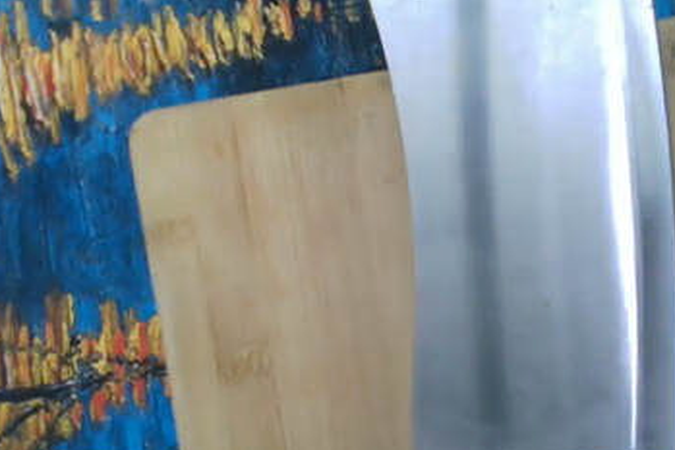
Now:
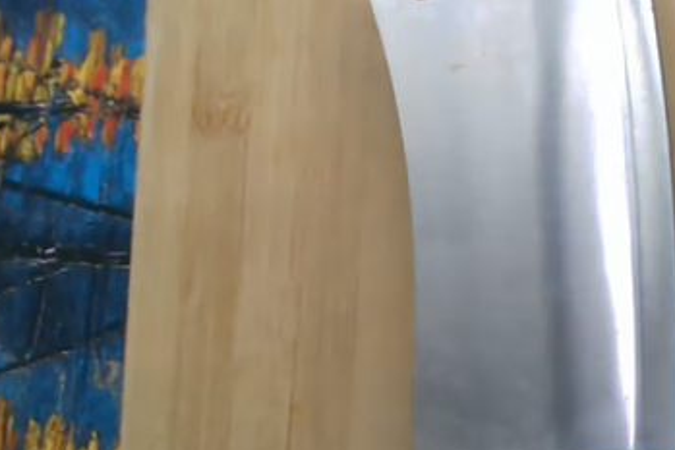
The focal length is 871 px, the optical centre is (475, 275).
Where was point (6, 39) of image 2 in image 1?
[22, 328]
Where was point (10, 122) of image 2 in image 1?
[44, 404]
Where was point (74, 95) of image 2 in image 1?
[99, 366]
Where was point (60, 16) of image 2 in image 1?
[68, 296]
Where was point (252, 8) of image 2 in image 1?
[250, 258]
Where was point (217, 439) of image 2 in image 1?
out of view
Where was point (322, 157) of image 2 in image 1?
[345, 381]
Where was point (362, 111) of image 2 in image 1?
[373, 329]
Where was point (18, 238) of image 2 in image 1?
out of view
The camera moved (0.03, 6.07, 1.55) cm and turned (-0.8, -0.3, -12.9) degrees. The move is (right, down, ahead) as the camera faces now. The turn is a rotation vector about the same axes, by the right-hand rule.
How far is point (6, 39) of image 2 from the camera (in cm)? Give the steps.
In image 1: (22, 328)
Lens distortion: small
With the camera's turn undone = (22, 328) rotated by (0.8, 0.3, 12.9) degrees = (29, 214)
Shift in y = 214 - 39 = 175 px
Pixels from centre = 214 - 275 = -61 px
Depth = (focal length · move down - pixels from centre · move ahead) / shift = (871 · 6.07 - (-61) · 1.55) / 175 = (5286.97 - (-94.55)) / 175 = 5381.52 / 175 = 30.8 cm
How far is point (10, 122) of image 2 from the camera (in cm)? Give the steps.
In image 1: (44, 404)
Lens distortion: small
With the camera's turn undone = (44, 404) rotated by (0.8, 0.3, 12.9) degrees = (34, 293)
Shift in y = 293 - 122 = 171 px
Pixels from centre = 293 - 275 = 18 px
Depth = (focal length · move down - pixels from centre · move ahead) / shift = (871 · 6.07 - 18 · 1.55) / 171 = (5286.97 - 27.9) / 171 = 5259.07 / 171 = 30.8 cm
